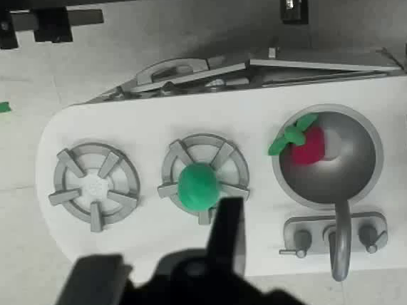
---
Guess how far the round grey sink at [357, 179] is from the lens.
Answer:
74.5 centimetres.
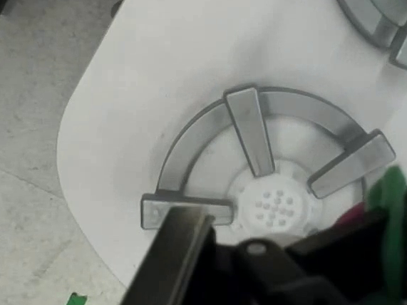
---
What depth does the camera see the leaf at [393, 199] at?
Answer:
14.3 centimetres.
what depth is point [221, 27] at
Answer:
27.5 centimetres.
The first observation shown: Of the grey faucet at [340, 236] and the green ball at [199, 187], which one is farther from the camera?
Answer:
The green ball.
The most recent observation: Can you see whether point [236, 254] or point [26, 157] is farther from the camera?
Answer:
Point [26, 157].
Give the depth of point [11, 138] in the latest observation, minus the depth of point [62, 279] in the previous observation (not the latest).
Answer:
-67.3 centimetres.
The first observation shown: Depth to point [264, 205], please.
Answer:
79.4 centimetres.
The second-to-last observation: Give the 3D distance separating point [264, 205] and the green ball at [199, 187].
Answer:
12.5 centimetres.
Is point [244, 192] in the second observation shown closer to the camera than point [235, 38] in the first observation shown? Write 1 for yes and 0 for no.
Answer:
1
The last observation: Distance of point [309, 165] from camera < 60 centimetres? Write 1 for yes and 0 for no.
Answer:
1
